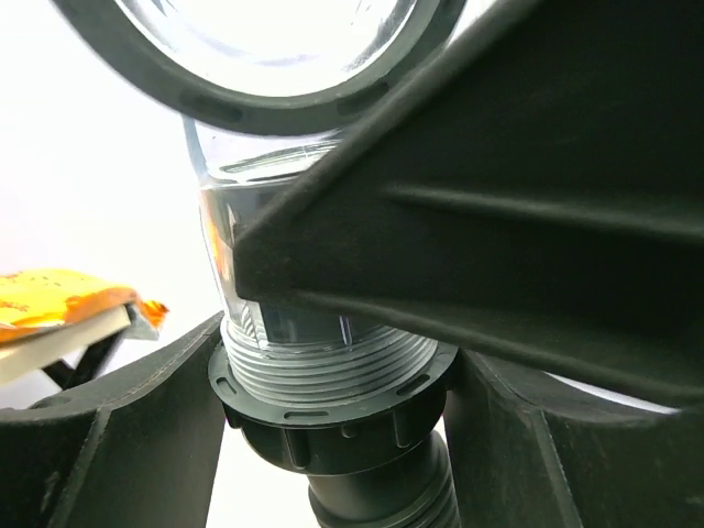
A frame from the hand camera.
Prompt: depth from camera for the spot at pixel 344,501
Report lengths in centimeters. Digits only.
Response: 11.4

Prompt: depth from camera for the spot at pixel 556,145
Report lengths in centimeters. Digits only.
Response: 6.0

Prompt: the spot at pixel 111,447 further than 11 centimeters from cam
(yes/no)
Response: no

Prompt: Estimate the distance from the camera to the spot at pixel 480,447. Report lengths in centimeters. Digits only.
Response: 9.9

Prompt: Estimate depth: the spot at pixel 442,319. Report lengths in centimeters. Digits only.
Response: 7.0

